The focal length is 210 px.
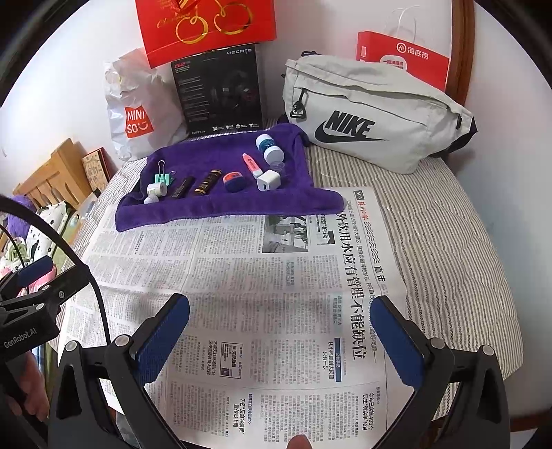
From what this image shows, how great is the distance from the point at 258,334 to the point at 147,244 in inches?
9.20

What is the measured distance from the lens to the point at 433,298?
213 mm

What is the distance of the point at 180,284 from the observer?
24.9cm

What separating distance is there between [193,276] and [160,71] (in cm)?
53.4

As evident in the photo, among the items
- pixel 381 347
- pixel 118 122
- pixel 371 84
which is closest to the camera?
pixel 381 347

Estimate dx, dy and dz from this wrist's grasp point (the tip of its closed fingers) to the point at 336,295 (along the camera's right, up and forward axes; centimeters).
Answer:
(6.0, -2.9, 9.0)

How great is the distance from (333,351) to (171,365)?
0.18 meters

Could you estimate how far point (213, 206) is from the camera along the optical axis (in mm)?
304

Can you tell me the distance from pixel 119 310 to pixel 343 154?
19.22 inches

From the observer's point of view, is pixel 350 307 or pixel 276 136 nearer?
pixel 350 307

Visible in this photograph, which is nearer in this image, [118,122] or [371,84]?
[371,84]

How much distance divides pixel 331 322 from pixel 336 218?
151 mm

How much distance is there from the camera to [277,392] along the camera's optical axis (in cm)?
17.1

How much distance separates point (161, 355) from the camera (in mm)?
69

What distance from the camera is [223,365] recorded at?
0.617ft

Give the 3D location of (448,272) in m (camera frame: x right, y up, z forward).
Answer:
(0.243, -0.054, 0.233)

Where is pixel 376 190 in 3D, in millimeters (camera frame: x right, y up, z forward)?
(167, 77, 338)

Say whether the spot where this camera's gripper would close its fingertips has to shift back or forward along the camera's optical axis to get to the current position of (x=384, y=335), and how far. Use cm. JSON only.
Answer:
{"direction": "back", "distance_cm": 4.4}

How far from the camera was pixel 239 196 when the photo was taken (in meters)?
0.29

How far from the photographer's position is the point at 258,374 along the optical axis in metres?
0.18

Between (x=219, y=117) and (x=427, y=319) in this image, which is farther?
(x=219, y=117)

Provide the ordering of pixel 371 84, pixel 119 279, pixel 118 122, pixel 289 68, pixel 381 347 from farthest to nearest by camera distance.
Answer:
pixel 118 122
pixel 289 68
pixel 371 84
pixel 119 279
pixel 381 347

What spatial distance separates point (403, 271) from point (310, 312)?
13.7cm

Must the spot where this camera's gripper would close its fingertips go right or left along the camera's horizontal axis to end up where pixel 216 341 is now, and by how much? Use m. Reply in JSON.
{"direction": "left", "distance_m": 0.071}

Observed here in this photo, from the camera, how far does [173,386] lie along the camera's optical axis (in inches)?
6.64

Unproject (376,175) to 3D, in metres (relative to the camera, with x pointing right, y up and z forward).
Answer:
(0.186, 0.115, 0.368)

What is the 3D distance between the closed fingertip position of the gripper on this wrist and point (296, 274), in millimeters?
125
